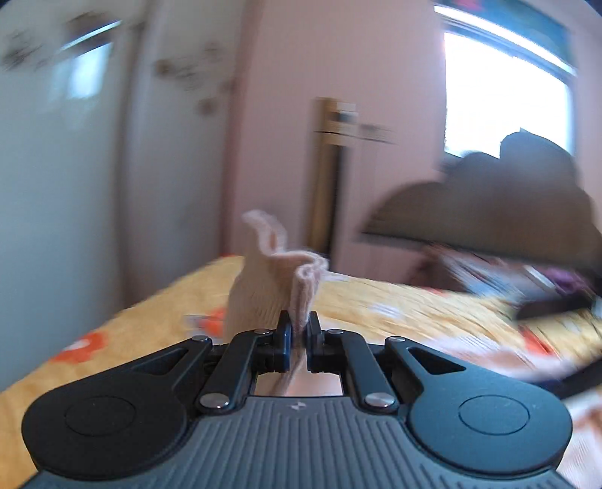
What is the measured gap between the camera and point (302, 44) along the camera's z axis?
124.1 centimetres

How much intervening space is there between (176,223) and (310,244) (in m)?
0.525

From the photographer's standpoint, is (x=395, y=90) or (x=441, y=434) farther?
(x=395, y=90)

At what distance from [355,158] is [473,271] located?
794 mm

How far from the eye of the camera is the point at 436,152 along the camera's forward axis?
1294 millimetres

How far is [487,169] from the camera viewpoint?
3.988 ft

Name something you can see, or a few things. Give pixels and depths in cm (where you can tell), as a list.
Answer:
- sweater (271,286)
- bedspread (395,301): 58.8 cm
- bright window (504,98)

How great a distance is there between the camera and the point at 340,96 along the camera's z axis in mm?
1297

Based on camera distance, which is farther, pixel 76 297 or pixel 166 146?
pixel 166 146

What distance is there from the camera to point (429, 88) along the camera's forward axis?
1.199 meters

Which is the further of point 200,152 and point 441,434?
point 200,152

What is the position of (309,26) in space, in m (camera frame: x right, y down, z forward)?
(0.067, -1.246, 1.203)

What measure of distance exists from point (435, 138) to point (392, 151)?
25.8 cm

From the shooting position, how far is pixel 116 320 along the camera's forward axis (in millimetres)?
352

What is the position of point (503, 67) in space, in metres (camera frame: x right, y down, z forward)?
(1.272, -1.129, 1.096)

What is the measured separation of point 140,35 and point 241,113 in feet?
2.756

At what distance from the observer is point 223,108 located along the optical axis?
1.189 metres

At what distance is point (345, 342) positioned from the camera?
0.309ft
